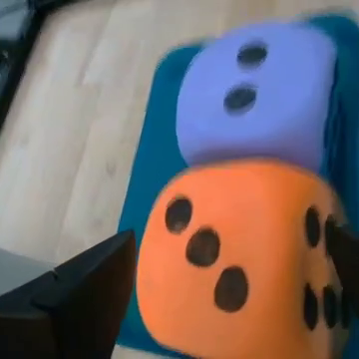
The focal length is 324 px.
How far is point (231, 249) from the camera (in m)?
0.13
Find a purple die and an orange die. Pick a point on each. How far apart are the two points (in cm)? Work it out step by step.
Purple die: at (251, 95), depth ≈ 15.5 cm
Orange die: at (245, 253), depth ≈ 12.2 cm
Gap across the image ≈ 6.9 cm
Depth gap = 15.5 - 12.2 = 3.3 cm
Total distance = √(gap across the image² + depth gap²) = √(6.9² + 3.3²) = 7.6 cm
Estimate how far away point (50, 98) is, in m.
0.38
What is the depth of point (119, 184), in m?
0.28
